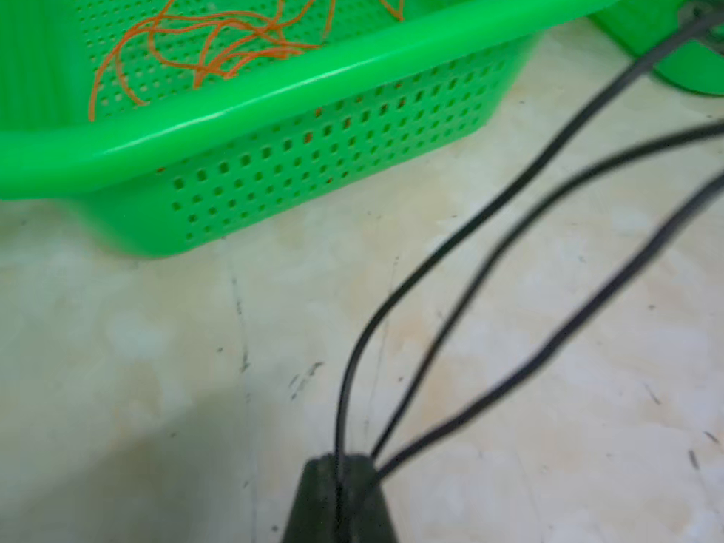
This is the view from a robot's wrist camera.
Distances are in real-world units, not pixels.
A straight line from the point at (556,539) to the point at (697,106) would be 0.213 metres long.
Comparing how far the point at (708,446) and the point at (697,106) are from the camera, the nearer is the point at (708,446).
From the lens, the point at (524,496) is about 0.170 metres away.
The camera is separated from the point at (236,387) by 0.180 metres.
